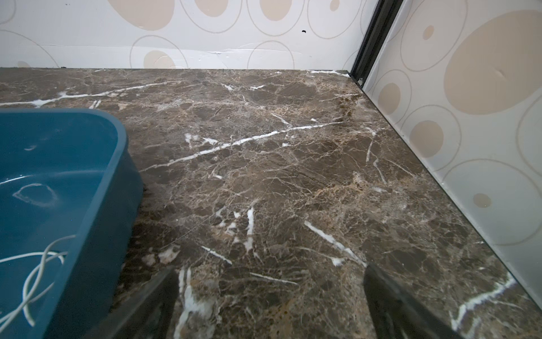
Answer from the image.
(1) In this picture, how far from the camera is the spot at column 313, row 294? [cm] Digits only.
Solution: 15.0
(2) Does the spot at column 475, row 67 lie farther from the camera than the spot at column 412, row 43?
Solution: no
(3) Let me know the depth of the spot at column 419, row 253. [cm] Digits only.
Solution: 17.7
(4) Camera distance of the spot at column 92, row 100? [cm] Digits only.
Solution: 26.9
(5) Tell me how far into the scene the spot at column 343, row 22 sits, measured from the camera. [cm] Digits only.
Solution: 37.2
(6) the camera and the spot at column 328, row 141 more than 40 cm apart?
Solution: no
